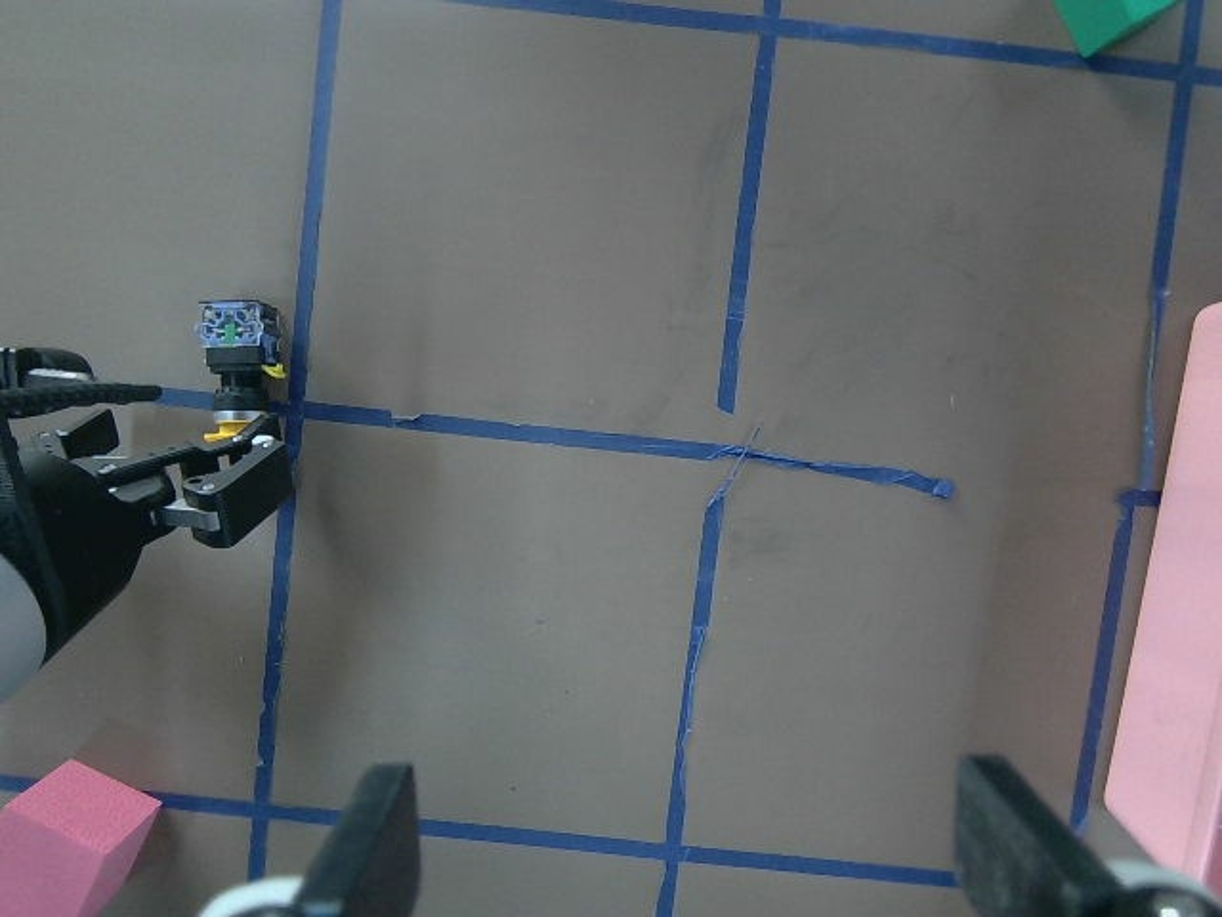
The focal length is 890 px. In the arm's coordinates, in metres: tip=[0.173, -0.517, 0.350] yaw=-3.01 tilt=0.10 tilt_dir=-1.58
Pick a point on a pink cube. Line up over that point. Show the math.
Pink cube: at (73, 831)
Spot straight below the gripper: (634, 557)
Gap right in the picture: about -0.298 m
Gap up in the picture: about -0.131 m
Picture right, in the arm's axes = (cos(yaw), sin(yaw)) = (cos(-3.01), sin(-3.01)) = (-0.991, -0.131)
Picture up, in the arm's axes = (-sin(yaw), cos(yaw)) = (0.131, -0.991)
Move = gap right * picture right + gap up * picture up = -0.298 * (-0.991, -0.131) + (-0.131) * (0.131, -0.991) = (0.278, 0.169) m
Target = tip + move = (0.173, -0.517) + (0.278, 0.169) = (0.451, -0.348) m
Length of the move = sqrt(0.278^2 + 0.169^2) = 0.325 m
Lined up before the move (within 0.02 m)? 0.325 >= 0.02, so no
